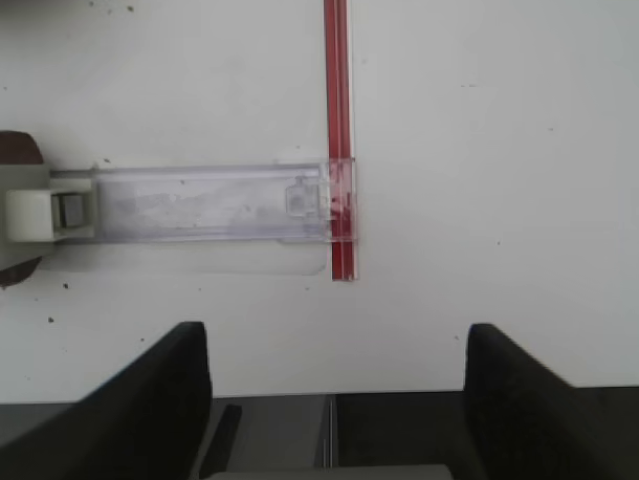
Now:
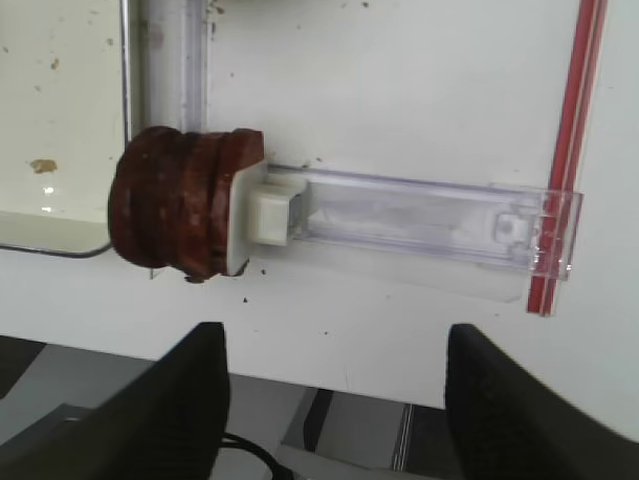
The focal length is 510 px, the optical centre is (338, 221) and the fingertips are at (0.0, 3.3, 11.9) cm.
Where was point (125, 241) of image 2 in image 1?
out of view
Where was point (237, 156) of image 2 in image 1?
out of view
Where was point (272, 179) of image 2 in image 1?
[54, 183]
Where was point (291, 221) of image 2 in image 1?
[69, 219]
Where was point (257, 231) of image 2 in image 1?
[18, 229]
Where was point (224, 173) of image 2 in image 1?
out of view
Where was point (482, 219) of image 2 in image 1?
[273, 196]
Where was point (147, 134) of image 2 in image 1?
out of view
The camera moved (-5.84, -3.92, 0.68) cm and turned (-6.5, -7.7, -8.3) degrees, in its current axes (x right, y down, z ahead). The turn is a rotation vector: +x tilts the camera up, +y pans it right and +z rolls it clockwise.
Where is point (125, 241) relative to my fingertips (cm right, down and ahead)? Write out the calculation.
Match in image 1: out of view, so can't triangulate
Depth by eye: about 19.0 cm
Right of the camera = (x - centre x) * depth / focal length = (125 - 338) * 19.0 / 510 = -7.9 cm
Down from the camera = (y - centre y) * depth / focal length = (241 - 221) * 19.0 / 510 = 0.7 cm
Offset = (right, down, depth) - fingertips = (-7.9, 0.7, 19.0) - (0.0, 3.3, 11.9) = (-7.9, -2.6, 7.1) cm
Between the fingers? no
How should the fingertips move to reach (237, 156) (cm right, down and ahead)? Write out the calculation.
Match in image 1: out of view, so can't triangulate
Depth by eye: about 18.8 cm
Right of the camera = (x - centre x) * depth / focal length = (237 - 338) * 18.8 / 510 = -3.7 cm
Down from the camera = (y - centre y) * depth / focal length = (156 - 221) * 18.8 / 510 = -2.4 cm
Offset = (right, down, depth) - fingertips = (-3.7, -2.4, 18.8) - (0.0, 3.3, 11.9) = (-3.7, -5.7, 6.9) cm
Between the fingers? no
